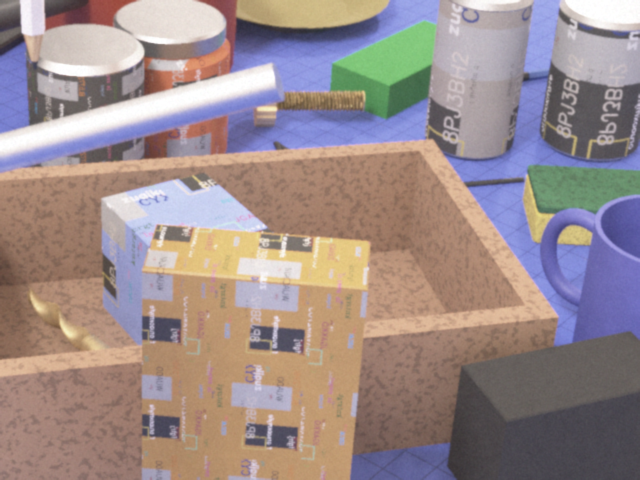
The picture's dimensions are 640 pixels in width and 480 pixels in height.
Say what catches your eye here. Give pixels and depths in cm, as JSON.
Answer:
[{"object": "mug", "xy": [605, 268], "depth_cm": 78.8}, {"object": "bolt", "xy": [309, 104], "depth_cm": 106.4}]

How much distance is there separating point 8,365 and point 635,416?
30.7cm

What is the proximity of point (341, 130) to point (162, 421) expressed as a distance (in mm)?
489

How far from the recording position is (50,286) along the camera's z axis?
2.840 ft

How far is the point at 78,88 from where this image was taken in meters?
0.884

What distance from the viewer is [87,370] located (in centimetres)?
68.1

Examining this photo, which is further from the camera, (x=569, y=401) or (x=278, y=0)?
(x=278, y=0)

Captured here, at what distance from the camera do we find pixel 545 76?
3.845 feet

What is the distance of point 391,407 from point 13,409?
0.631ft

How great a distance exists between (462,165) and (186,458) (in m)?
0.464

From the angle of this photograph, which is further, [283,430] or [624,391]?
[624,391]

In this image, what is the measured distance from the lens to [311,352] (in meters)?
0.596

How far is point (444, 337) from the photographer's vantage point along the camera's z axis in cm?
72.8

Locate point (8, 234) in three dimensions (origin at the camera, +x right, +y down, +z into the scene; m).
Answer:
(-0.183, -0.003, 0.845)

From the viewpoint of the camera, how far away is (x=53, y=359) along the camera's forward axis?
2.242ft

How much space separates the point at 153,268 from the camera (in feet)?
1.903

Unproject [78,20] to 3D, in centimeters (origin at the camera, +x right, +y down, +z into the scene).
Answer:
(-17.8, -16.2, 106.0)

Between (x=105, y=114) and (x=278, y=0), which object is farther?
(x=278, y=0)
